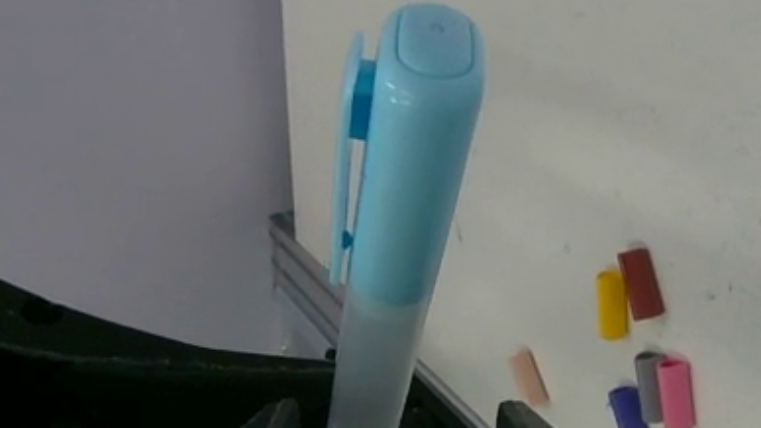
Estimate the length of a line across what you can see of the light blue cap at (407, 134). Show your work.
True span ≈ 4.4 cm
Edges: (388, 303), (423, 4)
Span in the image = √((423 − 388)² + (303 − 4)²) = 301 px
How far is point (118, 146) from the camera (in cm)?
65.1
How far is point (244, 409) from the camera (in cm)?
17.8
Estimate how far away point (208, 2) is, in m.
0.638
